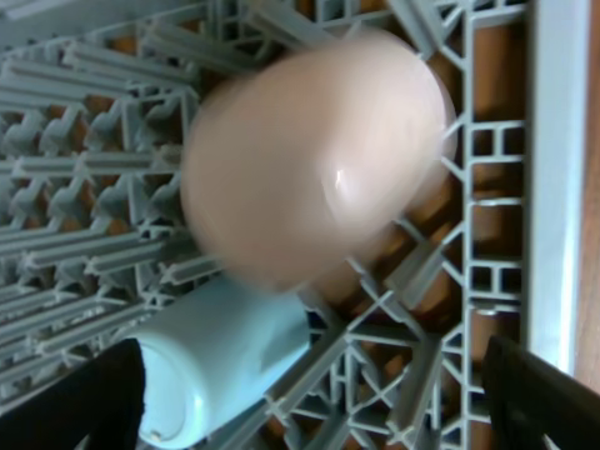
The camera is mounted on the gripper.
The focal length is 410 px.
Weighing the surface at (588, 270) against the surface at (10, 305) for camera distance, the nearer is the surface at (588, 270).
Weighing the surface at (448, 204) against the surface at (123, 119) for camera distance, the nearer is the surface at (448, 204).
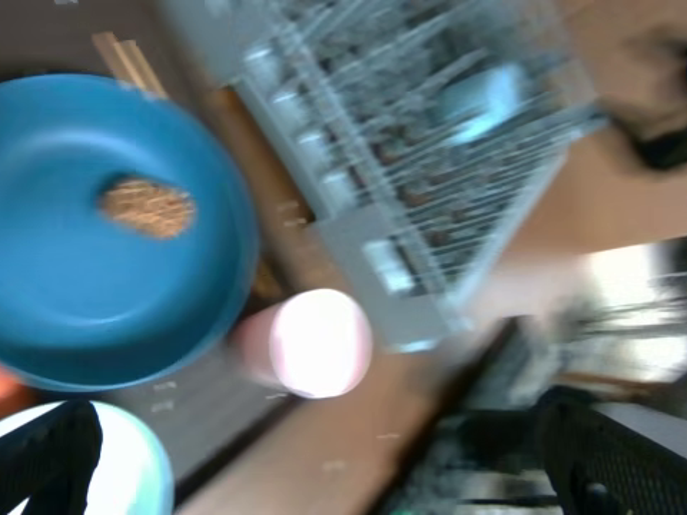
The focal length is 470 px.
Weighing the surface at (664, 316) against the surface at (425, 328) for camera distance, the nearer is the surface at (425, 328).
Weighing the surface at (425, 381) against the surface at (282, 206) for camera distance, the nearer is the surface at (282, 206).
